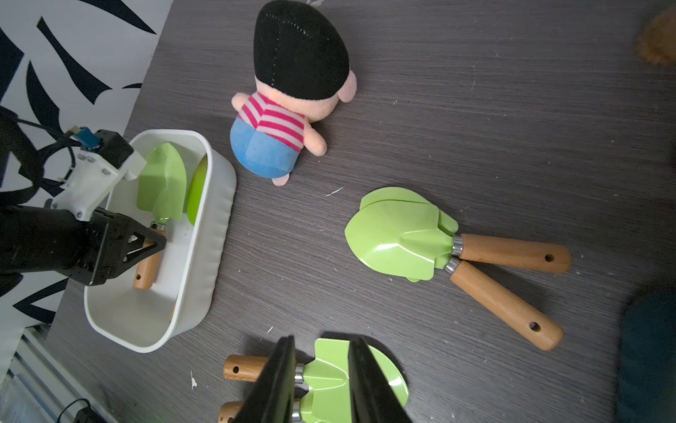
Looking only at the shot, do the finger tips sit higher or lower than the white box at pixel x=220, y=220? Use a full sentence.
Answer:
The finger tips are lower in the shot.
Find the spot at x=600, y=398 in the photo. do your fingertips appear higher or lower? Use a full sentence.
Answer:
In the photo, the fingertips appear higher than the spot at x=600, y=398.
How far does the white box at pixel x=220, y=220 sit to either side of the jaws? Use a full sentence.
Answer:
The off-center distance of the white box at pixel x=220, y=220 from the gripper centerline is 0.139 m to the left.
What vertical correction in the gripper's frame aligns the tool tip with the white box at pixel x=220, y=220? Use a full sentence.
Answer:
For the arm to point straight at the white box at pixel x=220, y=220, its up/down shift in the gripper frame is 0.056 m down.
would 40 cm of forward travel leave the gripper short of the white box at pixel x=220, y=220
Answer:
no
